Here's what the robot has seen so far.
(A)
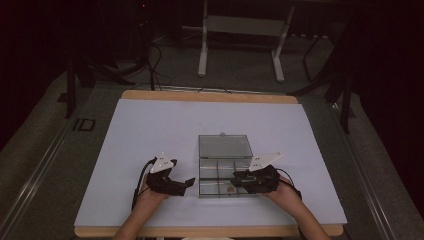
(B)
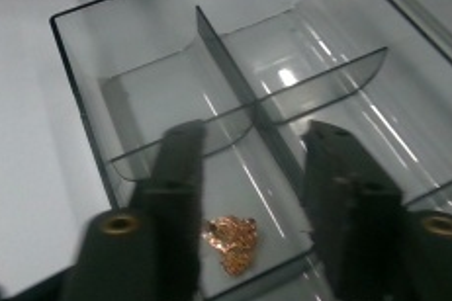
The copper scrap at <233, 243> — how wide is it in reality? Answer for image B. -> 0.017 meters
